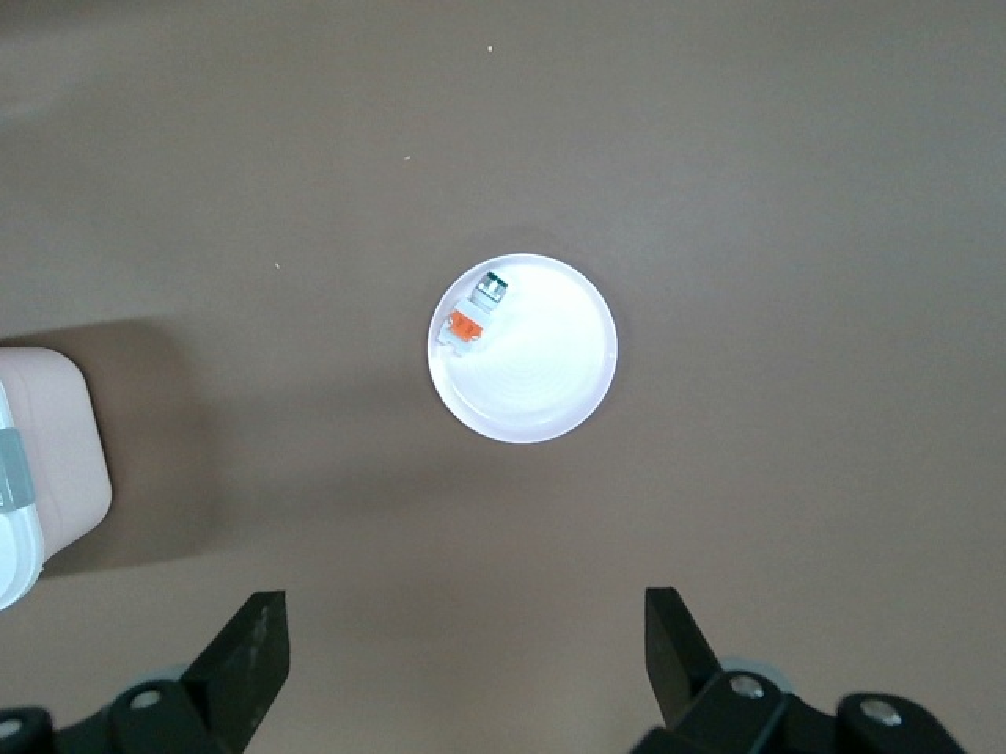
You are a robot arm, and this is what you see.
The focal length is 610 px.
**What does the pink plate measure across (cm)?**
Roughly 18.8 centimetres.

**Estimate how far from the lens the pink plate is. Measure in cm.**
Roughly 61.3 centimetres.

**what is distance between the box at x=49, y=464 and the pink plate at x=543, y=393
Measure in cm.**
Roughly 45.6 centimetres.

